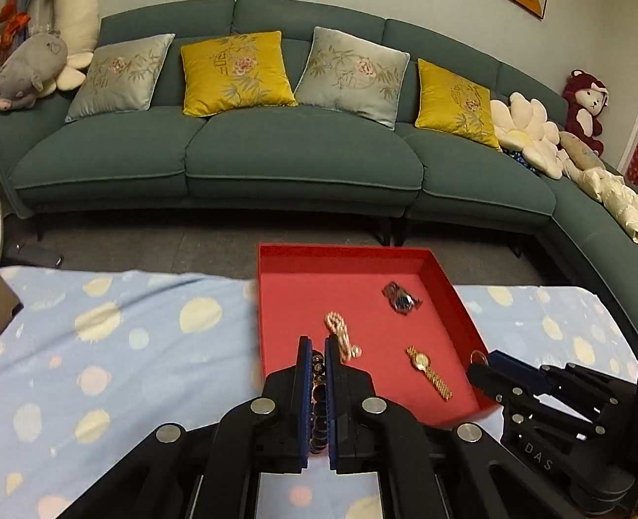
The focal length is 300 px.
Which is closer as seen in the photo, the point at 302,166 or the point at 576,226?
the point at 302,166

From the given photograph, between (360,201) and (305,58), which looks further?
(305,58)

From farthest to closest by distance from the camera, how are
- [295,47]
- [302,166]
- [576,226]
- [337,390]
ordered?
[295,47], [576,226], [302,166], [337,390]

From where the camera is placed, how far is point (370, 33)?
1134mm

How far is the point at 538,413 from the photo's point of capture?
0.116 meters

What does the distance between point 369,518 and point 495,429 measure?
17.5cm

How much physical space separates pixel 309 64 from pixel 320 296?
3.544 ft

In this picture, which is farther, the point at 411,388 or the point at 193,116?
the point at 193,116

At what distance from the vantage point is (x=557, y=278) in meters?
1.130

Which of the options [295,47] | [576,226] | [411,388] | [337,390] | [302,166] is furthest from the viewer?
[295,47]

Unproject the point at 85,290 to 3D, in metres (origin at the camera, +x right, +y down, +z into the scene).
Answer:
(-0.302, 0.037, 0.308)

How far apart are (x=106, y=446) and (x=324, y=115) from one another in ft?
3.529

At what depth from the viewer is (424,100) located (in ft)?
3.680

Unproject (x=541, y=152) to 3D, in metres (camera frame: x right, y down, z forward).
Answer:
(1.081, -0.533, 1.128)

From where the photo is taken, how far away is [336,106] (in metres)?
1.079

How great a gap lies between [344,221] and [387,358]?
935mm

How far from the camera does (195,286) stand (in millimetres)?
359

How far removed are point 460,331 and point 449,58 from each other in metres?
1.475

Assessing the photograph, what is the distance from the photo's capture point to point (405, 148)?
36.25 inches

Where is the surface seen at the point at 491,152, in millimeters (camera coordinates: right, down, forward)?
(721, -456, 1074)

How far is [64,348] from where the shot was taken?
0.815 ft

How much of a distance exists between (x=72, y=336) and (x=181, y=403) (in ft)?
0.542

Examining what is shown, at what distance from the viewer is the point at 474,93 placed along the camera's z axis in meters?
1.125
